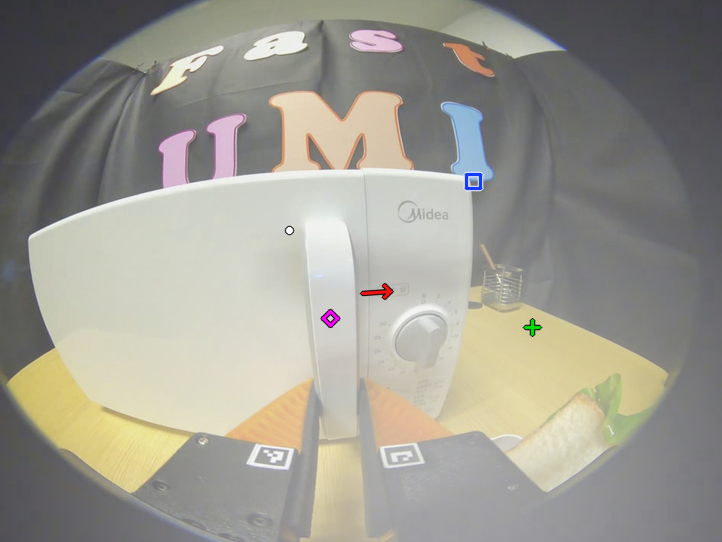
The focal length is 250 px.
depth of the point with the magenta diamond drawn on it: 103 mm
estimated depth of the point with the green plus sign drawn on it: 390 mm
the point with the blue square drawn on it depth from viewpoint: 582 mm
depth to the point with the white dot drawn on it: 119 mm
